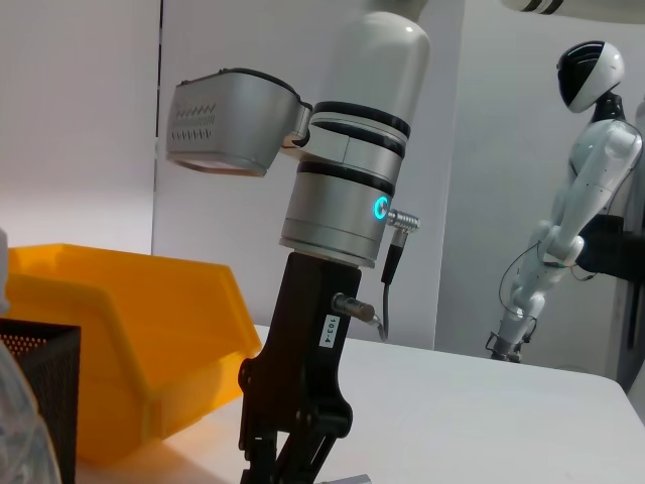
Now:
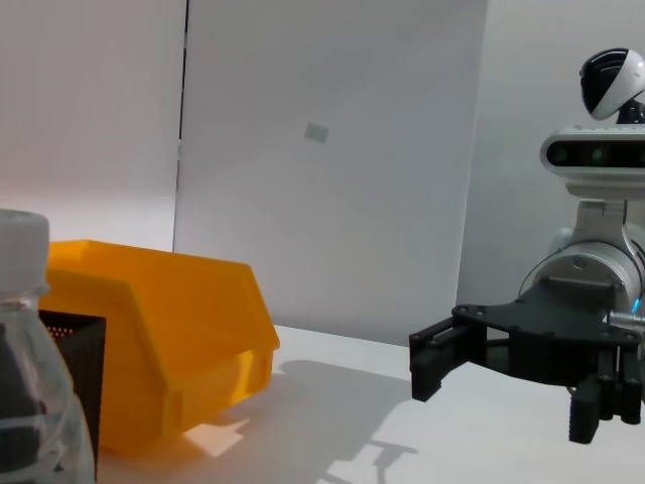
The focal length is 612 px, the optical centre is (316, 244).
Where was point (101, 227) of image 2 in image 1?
[77, 230]
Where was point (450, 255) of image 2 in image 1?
[432, 251]
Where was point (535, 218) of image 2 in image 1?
[515, 211]
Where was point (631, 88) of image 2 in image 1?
[607, 80]
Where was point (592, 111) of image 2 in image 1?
[569, 103]
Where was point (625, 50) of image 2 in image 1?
[601, 43]
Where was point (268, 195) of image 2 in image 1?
[248, 194]
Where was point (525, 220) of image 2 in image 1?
[505, 213]
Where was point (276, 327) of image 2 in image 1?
[257, 327]
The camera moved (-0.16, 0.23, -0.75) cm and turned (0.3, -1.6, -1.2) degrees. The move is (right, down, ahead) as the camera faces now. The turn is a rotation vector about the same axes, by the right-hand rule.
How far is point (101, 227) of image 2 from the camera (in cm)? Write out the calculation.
In image 1: (77, 230)
Lens distortion: small
Without the rotation = (77, 230) rotated by (-0.3, 1.6, 1.2) degrees = (97, 229)
Parallax in x = 97 − 101 = -4 px, too small to triangulate
Estimated depth ≈ 71.9 cm
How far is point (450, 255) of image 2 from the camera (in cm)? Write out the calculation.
In image 1: (432, 251)
Lens distortion: small
Without the rotation = (432, 251) rotated by (-0.3, 1.6, 1.2) degrees = (450, 257)
Parallax in y = 257 − 255 = 2 px, too small to triangulate
Estimated depth ≈ 78.9 cm
